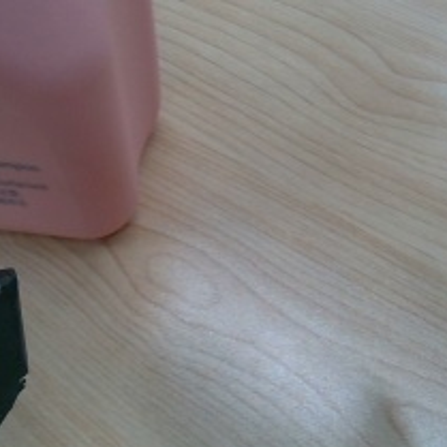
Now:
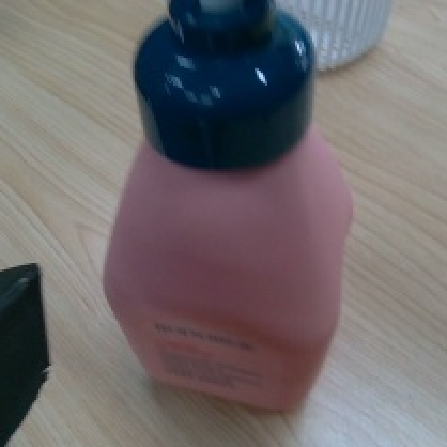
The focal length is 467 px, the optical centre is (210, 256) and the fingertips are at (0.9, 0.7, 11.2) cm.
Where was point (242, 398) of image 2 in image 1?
[47, 225]
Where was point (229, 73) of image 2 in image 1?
out of view
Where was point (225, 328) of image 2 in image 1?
out of view
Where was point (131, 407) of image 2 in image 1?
out of view
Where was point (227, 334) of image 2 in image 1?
out of view
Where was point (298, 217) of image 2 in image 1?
out of view
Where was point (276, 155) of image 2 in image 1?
out of view
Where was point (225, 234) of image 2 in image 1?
out of view
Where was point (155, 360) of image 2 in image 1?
out of view
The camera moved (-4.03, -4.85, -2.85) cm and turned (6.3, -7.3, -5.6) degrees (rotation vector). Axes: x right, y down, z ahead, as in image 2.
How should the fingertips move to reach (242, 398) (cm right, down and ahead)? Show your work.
Same point in image 1: (47, 225)
Lens distortion: small
With the camera's turn undone = (47, 225) rotated by (-6.3, 7.3, 5.6) degrees = (113, 264)
Parallax in y = 264 - 398 = -134 px
Pixels from centre = 264 - 256 = 8 px
Depth = (focal length · move down - pixels from centre · move ahead) / parallax = (467 · (-4.85) - 8 · (-2.85)) / (-134) = (-2264.95 - (-22.8)) / (-134) = -2242.15 / (-134) = 16.7 cm
Right of the camera = (x - centre x) · depth / focal length = (242 - 210) · 16.7 / 467 = 1.1 cm
Down from the camera = (y - centre y) · depth / focal length = (398 - 256) · 16.7 / 467 = 5.1 cm
Offset = (right, down, depth) - fingertips = (1.1, 5.1, 16.7) - (0.9, 0.7, 11.2) = (0.2, 4.4, 5.5) cm
Between the fingers? no
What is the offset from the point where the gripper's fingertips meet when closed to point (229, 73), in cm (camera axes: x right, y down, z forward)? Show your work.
Same point in image 1: out of view, so can't triangulate
Depth ≈ 8.4 cm
Right of the camera = (x - centre x) · depth / focal length = (229 - 210) · 8.4 / 467 = 0.3 cm
Down from the camera = (y - centre y) · depth / focal length = (73 - 256) · 8.4 / 467 = -3.3 cm
Offset = (right, down, depth) - fingertips = (0.3, -3.3, 8.4) - (0.9, 0.7, 11.2) = (-0.6, -4.0, -2.8) cm
Between the fingers? no
